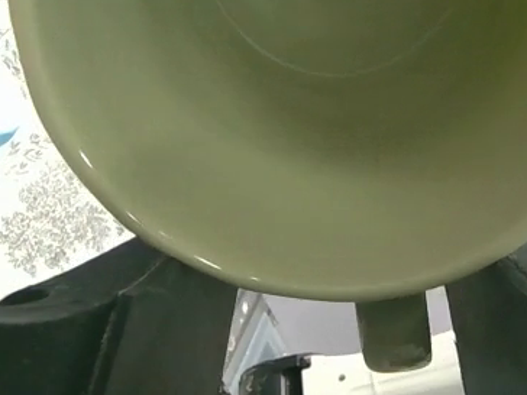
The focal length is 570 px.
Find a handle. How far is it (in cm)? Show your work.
Location: (393, 333)
Endpoints: (361, 340), (428, 329)
Size in the image = √((428 - 361)² + (340 - 329)²) = 68 px
True size ≈ 1.4 cm
Depth = focal length · true size / size in the image = 570 · 1.4 / 68 = 11.7 cm
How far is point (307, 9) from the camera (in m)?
0.145
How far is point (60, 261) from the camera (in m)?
0.513
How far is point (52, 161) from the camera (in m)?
0.559
